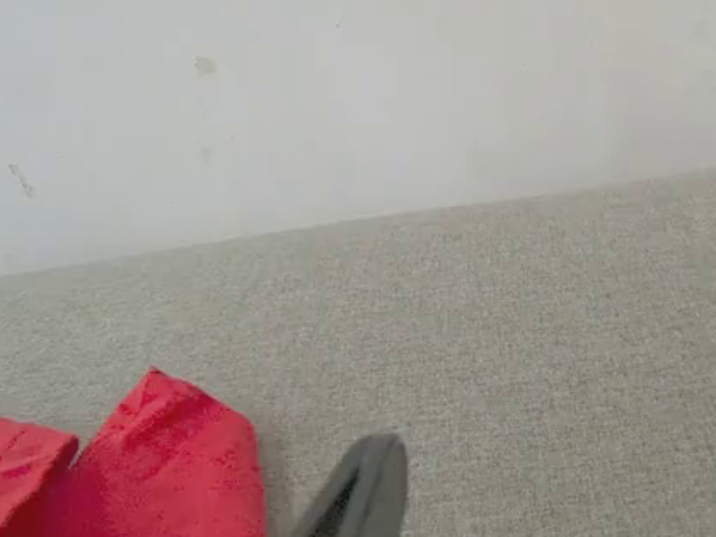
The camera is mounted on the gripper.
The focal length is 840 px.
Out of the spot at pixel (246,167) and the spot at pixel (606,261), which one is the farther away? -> The spot at pixel (246,167)
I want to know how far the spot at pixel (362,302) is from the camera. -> 326 millimetres
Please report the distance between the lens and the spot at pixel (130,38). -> 495 millimetres
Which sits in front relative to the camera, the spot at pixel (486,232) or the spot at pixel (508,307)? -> The spot at pixel (508,307)
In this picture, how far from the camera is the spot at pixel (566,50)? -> 463 millimetres
